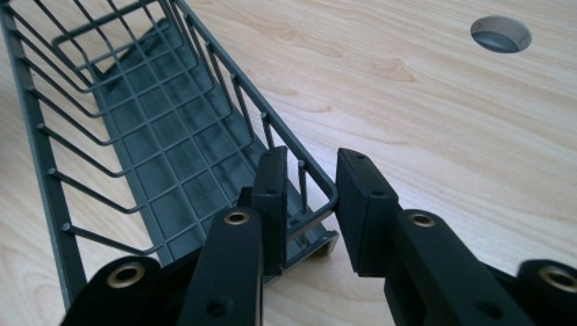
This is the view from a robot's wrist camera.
Depth reading at the spot at 517,237 in centimeters? No need to be exact. Number only. -> 18
60 cm — is the spot at 472,56 closer than that to the camera? Reply YES or NO. -> YES
Please tell me the depth of the spot at 453,285 as seen from the camera. Report lengths in centimeters. No need to be exact. Number only. -> 5
Please report the distance between the lens and the spot at 150,158. Report lengths in centimeters. No need to be exact. Number only. -> 21
Find the distance between the spot at 385,158 and the camera. Report lengths in centimeters. No need to be exact. Number only. -> 22
I want to know how far the spot at 244,152 is from the camera. Report lengths in centimeters. No need to be exact. Number only. -> 20
